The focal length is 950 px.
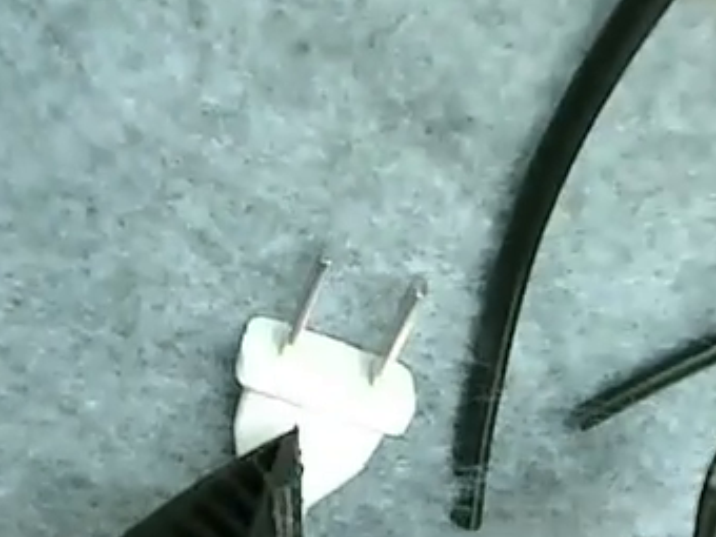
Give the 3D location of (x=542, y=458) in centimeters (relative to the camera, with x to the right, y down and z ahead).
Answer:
(2.7, 2.8, 13.8)

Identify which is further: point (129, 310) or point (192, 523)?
point (129, 310)

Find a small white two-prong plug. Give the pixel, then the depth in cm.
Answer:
(325,394), 12.9 cm

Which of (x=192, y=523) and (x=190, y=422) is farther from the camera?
(x=190, y=422)

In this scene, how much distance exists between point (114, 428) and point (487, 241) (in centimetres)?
6.0

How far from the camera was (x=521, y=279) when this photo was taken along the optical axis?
125 mm

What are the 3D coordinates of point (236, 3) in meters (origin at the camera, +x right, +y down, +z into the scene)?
(-0.014, -0.031, 0.114)

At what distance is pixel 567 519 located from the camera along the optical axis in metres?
0.14

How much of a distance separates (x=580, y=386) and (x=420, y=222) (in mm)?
34

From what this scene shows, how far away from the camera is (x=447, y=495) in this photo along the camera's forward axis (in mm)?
141

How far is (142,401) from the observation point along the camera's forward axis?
135mm

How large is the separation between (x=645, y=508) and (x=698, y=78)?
6.4cm

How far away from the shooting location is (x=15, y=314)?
12.9 centimetres

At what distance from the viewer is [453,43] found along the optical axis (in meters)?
0.12

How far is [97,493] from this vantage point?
141 mm

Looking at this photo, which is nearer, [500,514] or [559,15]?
[559,15]

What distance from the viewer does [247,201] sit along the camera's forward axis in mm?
123
